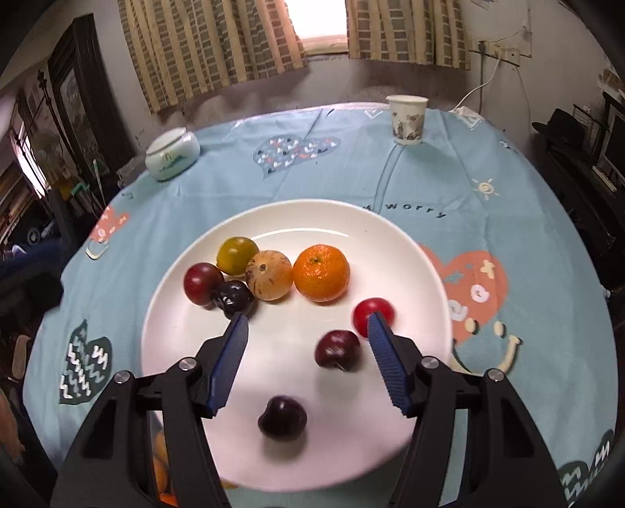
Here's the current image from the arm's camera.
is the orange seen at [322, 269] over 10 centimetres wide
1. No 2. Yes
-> 1
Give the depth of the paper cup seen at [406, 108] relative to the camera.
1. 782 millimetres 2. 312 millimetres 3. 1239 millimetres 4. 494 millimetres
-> 2
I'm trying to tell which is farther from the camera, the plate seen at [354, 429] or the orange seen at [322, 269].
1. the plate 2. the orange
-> 2
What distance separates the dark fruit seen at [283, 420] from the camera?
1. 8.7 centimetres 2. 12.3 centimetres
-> 2
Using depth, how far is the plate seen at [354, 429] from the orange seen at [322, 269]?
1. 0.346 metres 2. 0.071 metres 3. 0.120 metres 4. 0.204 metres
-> 3
